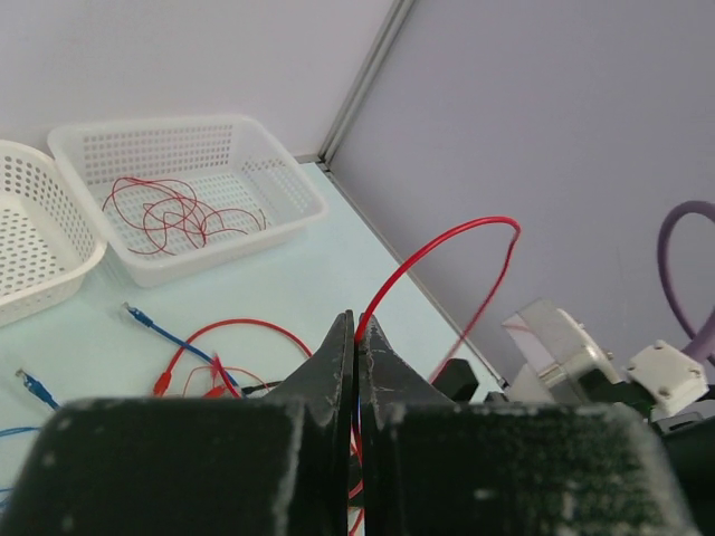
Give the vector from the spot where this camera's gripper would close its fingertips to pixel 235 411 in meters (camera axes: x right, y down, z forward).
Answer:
(-0.008, -0.007, -0.115)

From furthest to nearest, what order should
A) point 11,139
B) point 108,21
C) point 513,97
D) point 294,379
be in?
point 513,97 > point 11,139 > point 108,21 > point 294,379

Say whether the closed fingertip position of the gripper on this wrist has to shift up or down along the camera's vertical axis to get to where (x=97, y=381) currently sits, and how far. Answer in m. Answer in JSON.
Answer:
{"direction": "down", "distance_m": 0.112}

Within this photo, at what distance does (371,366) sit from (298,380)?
0.017 m

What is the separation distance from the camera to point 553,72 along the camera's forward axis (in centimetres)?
68.6

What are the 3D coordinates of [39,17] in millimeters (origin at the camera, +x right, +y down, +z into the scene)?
(-359, -283, 484)

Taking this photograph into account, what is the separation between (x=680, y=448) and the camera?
0.206 metres

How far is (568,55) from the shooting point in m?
0.666

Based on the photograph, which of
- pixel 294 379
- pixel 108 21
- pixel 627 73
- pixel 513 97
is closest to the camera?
pixel 294 379

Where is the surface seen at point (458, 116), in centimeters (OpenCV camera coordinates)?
(18.1, -28.9, 81.2)

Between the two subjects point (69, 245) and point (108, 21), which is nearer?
point (108, 21)

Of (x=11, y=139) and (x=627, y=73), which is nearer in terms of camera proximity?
(x=11, y=139)

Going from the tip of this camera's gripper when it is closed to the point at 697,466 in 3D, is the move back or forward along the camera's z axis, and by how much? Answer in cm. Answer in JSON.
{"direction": "forward", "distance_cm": 4.5}

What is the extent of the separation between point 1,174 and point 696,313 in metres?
1.001

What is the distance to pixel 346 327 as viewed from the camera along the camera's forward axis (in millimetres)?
128

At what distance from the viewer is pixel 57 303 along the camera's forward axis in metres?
0.534

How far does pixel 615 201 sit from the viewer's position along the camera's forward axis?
0.680 meters

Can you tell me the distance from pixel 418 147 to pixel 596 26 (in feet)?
1.177

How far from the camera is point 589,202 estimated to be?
70.5 centimetres

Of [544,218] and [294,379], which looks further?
[544,218]

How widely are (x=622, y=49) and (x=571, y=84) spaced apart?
77 millimetres

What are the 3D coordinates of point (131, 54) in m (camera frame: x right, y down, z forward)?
(-0.308, -0.291, 0.578)

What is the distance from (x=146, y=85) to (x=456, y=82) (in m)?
0.518

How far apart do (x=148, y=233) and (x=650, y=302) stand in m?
0.792

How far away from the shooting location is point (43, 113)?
22.26 inches

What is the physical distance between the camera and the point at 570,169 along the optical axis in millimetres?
710

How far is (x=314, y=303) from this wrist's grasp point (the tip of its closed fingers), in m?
0.594
